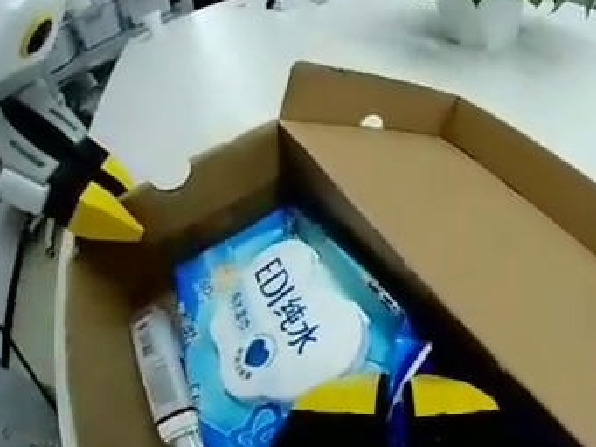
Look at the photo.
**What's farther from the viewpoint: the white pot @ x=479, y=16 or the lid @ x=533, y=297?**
The white pot.

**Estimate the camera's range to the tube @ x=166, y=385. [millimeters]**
Roughly 183 millimeters.

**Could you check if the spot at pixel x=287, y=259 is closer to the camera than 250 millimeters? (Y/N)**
Y.

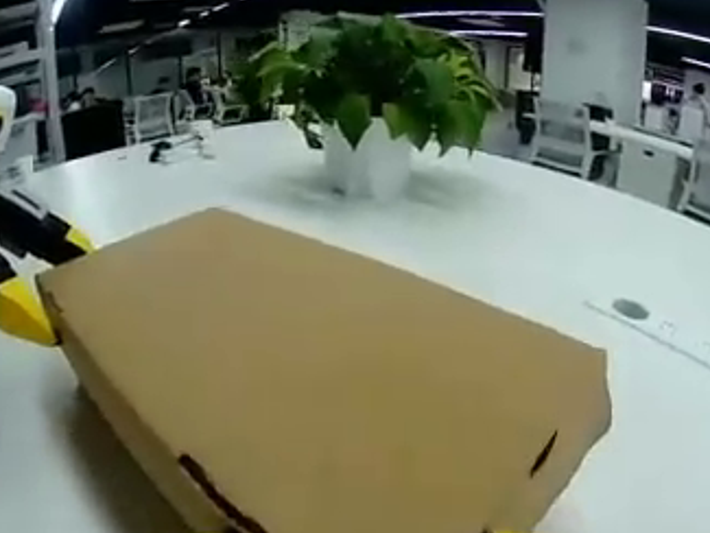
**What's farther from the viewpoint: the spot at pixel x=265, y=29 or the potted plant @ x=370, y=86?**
The spot at pixel x=265, y=29.

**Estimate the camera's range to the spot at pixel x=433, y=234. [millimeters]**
Roughly 573 millimeters.

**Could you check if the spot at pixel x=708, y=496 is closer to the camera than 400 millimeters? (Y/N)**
Y.

